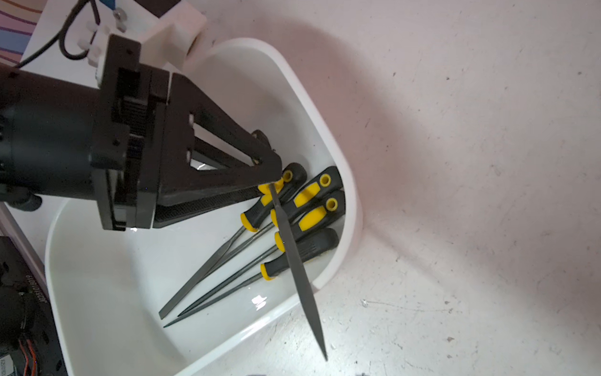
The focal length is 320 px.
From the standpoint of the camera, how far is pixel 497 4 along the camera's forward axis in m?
0.21

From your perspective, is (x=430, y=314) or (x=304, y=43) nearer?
(x=430, y=314)

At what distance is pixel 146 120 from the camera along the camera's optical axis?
17.2cm

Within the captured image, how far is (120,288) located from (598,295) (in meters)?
0.34

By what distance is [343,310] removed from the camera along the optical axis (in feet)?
0.72

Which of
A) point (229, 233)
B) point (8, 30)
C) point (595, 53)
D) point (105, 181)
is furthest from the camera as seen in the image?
point (8, 30)

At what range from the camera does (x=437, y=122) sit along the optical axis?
21.7 centimetres

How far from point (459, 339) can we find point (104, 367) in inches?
9.89

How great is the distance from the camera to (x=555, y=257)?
17.4cm

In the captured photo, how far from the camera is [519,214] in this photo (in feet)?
0.61

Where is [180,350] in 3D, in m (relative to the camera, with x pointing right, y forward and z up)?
(-0.102, 0.268, -0.130)

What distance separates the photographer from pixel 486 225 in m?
0.19

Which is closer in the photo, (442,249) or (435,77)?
(442,249)

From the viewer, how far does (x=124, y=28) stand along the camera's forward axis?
210mm

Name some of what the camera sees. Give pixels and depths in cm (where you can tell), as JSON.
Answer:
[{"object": "storage box", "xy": [108, 314], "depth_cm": 26.5}, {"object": "file", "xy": [299, 269]}]

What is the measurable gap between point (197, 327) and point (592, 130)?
0.998ft

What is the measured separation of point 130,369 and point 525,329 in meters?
0.28

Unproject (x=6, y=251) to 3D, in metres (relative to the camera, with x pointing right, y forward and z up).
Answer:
(-0.345, 0.385, -0.070)
